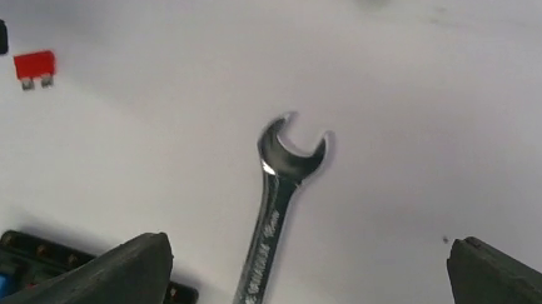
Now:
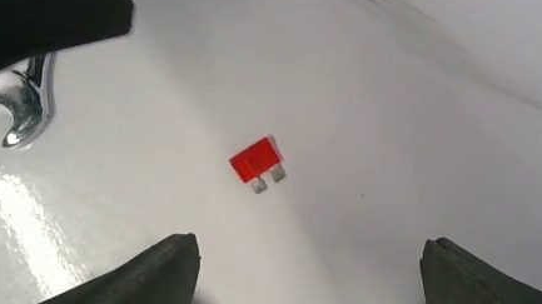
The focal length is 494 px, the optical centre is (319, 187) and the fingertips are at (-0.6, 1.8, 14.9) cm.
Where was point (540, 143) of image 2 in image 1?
[290, 1]
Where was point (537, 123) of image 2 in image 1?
out of view
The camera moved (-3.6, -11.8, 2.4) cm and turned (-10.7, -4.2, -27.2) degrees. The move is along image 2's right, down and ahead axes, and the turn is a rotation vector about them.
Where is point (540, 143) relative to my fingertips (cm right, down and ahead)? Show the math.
Same point in image 1: (290, 1)
Lens distortion: small
Corrected for the turn = (290, 1) rotated by (10.7, 4.2, 27.2) degrees = (444, -94)
Shift in y = -94 - 143 = -237 px
Pixels from centre = -94 - 187 = -281 px
Depth = (focal length * move down - pixels from centre * move ahead) / shift = (494 * (-11.8) - (-281) * 2.4) / (-237) = (-5829.2 - (-674.4)) / (-237) = -5154.8 / (-237) = 21.8 cm
Right of the camera = (x - centre x) * depth / focal length = (540 - 319) * 21.8 / 494 = 9.8 cm
Down from the camera = (y - centre y) * depth / focal length = (143 - 187) * 21.8 / 494 = -1.9 cm
Offset = (right, down, depth) - fingertips = (9.8, -1.9, 21.8) - (-0.6, 1.8, 14.9) = (10.4, -3.7, 6.9) cm
Would closing now pinch that exact spot? no
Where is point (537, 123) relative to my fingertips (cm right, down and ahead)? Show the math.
Same point in image 1: out of view, so can't triangulate
Depth by eye ≈ 21.4 cm
Right of the camera = (x - centre x) * depth / focal length = (537 - 319) * 21.4 / 494 = 9.4 cm
Down from the camera = (y - centre y) * depth / focal length = (123 - 187) * 21.4 / 494 = -2.8 cm
Offset = (right, down, depth) - fingertips = (9.4, -2.8, 21.4) - (-0.6, 1.8, 14.9) = (10.0, -4.6, 6.5) cm
Would closing now pinch that exact spot? no
